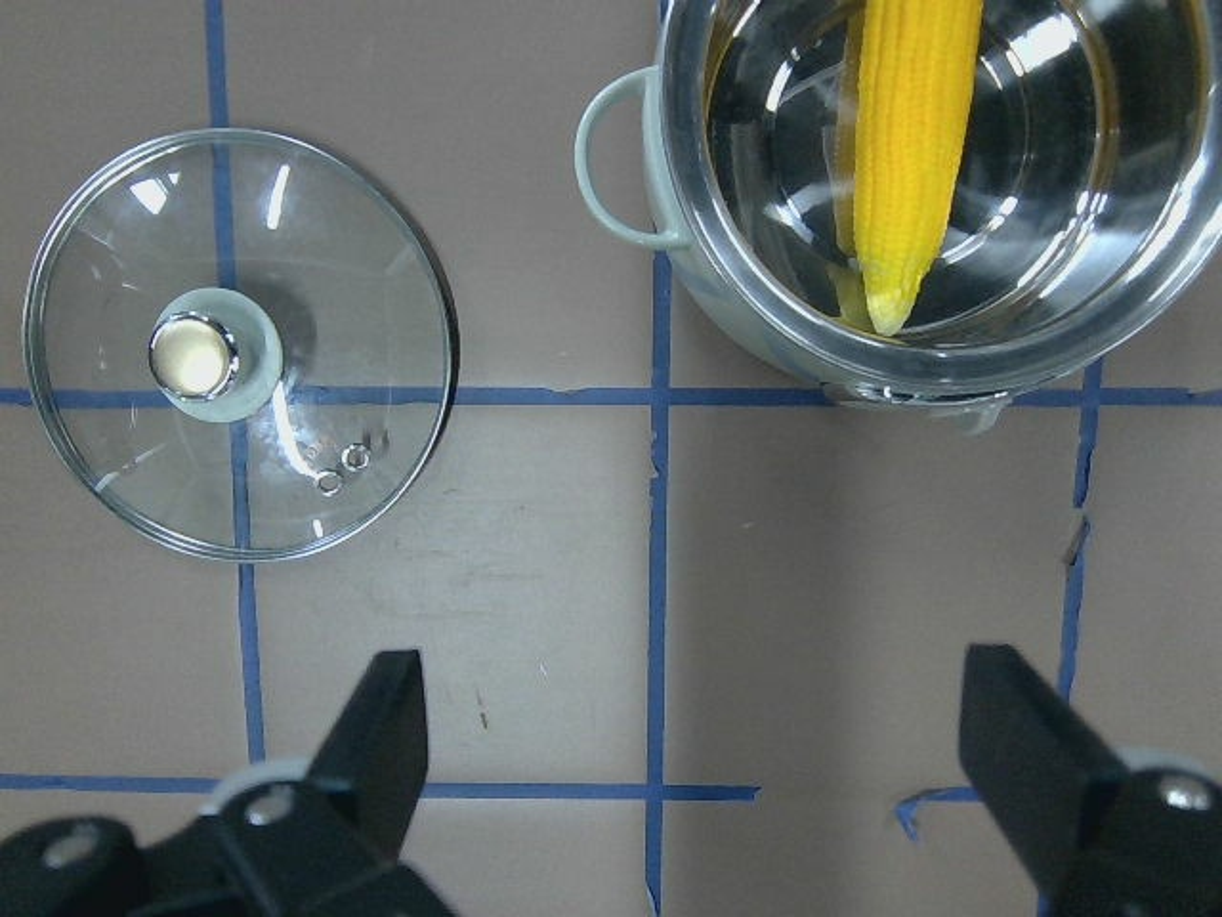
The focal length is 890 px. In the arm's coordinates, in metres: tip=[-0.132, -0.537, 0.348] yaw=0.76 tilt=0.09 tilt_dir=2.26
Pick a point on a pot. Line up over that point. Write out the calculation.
Pot: pixel (1089, 195)
Spot straight below the gripper: (658, 454)
Gap right in the picture ≈ 0.196 m
Gap up in the picture ≈ 0.123 m
Picture right, in the arm's axes = (cos(yaw), sin(yaw)) = (cos(0.76), sin(0.76)) = (0.725, 0.689)
Picture up, in the arm's axes = (-sin(yaw), cos(yaw)) = (-0.689, 0.725)
Move = gap right × picture right + gap up × picture up = 0.196 × (0.725, 0.689) + 0.123 × (-0.689, 0.725) = (0.057, 0.224) m
Target = tip + move = (-0.132, -0.537) + (0.057, 0.224) = (-0.075, -0.313) m
Distance to move = √(0.057² + 0.224²) = 0.231 m
Lined up to begin with (within 0.02 m)? 0.231 ≥ 0.02, so no
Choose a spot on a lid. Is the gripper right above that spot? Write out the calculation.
Lid: pixel (243, 333)
Spot straight below the gripper: (658, 454)
Gap right in the picture ≈ -0.207 m
Gap up in the picture ≈ 0.067 m
Picture right, in the arm's axes = (cos(yaw), sin(yaw)) = (cos(0.76), sin(0.76)) = (0.725, 0.689)
Picture up, in the arm's axes = (-sin(yaw), cos(yaw)) = (-0.689, 0.725)
Move = gap right × picture right + gap up × picture up = -0.207 × (0.725, 0.689) + 0.067 × (-0.689, 0.725) = (-0.196, -0.094) m
Target = tip + move = (-0.132, -0.537) + (-0.196, -0.094) = (-0.328, -0.631) m
Distance to move = √((-0.196)² + (-0.094)²) = 0.217 m
Lined up (within 0.02 m)? 0.217 ≥ 0.02, so no
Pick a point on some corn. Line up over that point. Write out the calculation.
Corn: pixel (919, 42)
Spot straight below the gripper: (658, 454)
Gap right in the picture ≈ 0.111 m
Gap up in the picture ≈ 0.185 m
Picture right, in the arm's axes = (cos(yaw), sin(yaw)) = (cos(0.76), sin(0.76)) = (0.725, 0.689)
Picture up, in the arm's axes = (-sin(yaw), cos(yaw)) = (-0.689, 0.725)
Move = gap right × picture right + gap up × picture up = 0.111 × (0.725, 0.689) + 0.185 × (-0.689, 0.725) = (-0.047, 0.211) m
Target = tip + move = (-0.132, -0.537) + (-0.047, 0.211) = (-0.179, -0.326) m
Distance to move = √((-0.047)² + 0.211²) = 0.216 m
Lined up to begin with (within 0.02 m)? 0.216 ≥ 0.02, so no
